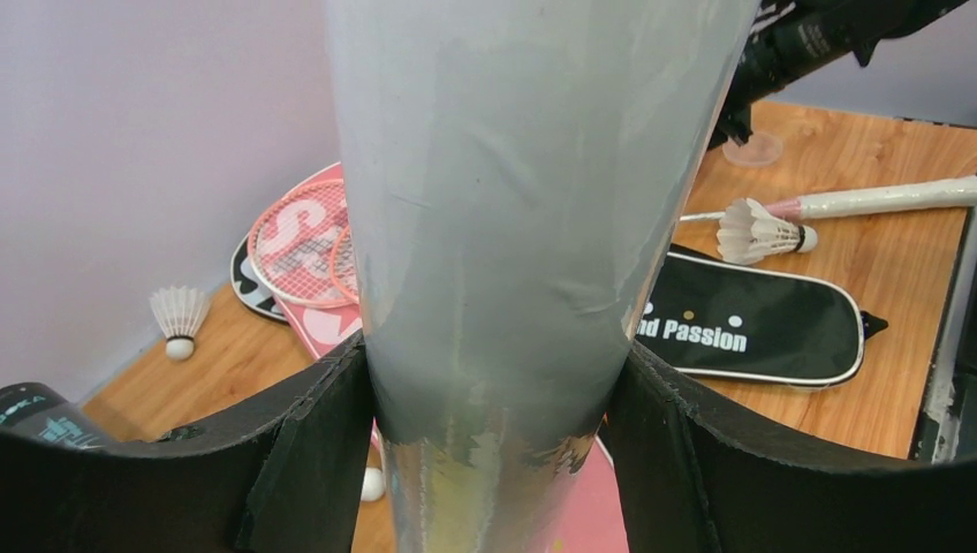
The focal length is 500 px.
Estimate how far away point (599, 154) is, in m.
0.068
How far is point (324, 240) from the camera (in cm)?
59.9
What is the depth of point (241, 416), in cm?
8.3
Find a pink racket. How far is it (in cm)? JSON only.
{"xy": [300, 248], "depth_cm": 59.5}
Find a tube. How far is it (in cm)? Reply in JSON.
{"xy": [527, 108], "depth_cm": 6.2}
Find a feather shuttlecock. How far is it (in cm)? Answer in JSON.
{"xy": [181, 304], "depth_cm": 56.7}
